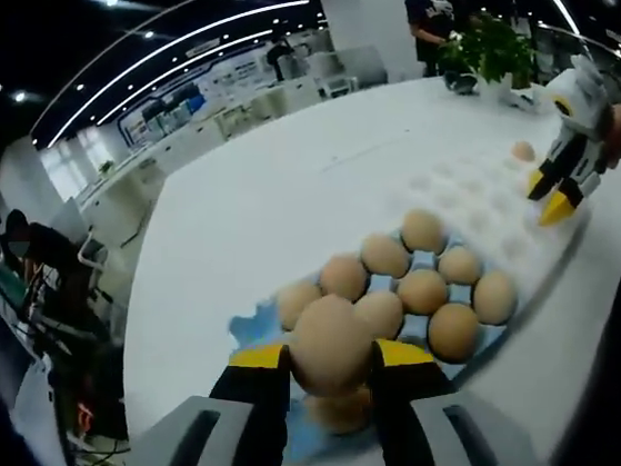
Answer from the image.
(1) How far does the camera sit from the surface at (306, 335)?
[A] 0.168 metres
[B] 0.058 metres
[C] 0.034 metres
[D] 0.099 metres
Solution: D
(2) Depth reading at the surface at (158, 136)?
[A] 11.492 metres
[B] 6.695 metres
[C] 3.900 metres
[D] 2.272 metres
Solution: C
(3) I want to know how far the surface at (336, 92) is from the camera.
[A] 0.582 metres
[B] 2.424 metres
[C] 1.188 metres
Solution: B
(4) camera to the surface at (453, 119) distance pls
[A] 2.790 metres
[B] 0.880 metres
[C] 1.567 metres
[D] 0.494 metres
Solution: D
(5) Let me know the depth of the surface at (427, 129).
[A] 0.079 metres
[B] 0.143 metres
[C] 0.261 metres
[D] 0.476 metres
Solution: D
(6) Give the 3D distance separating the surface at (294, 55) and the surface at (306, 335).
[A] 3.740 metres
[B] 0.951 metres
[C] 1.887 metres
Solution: A
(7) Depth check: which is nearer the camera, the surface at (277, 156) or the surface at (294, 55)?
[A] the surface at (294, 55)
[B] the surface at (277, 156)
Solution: B
